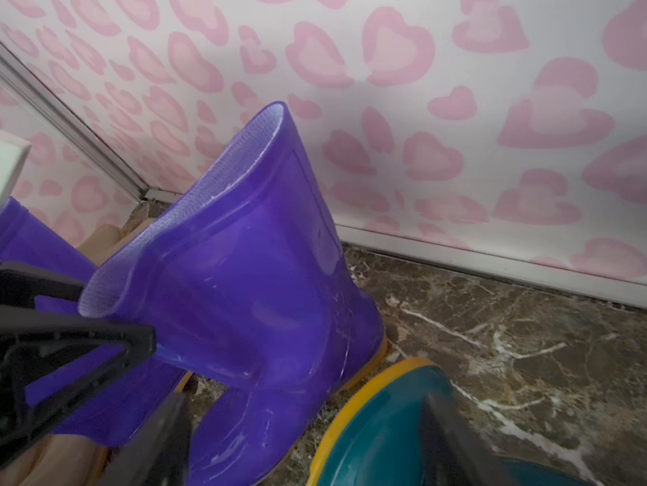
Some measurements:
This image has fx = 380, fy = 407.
Image up/down needed from the gripper axis for the teal boot located at [378, 443]:
down
sideways move to the teal boot located at [378, 443]:
right 0.06 m
TCP to the teal boot located at [378, 443] along tool axis:
0.11 m
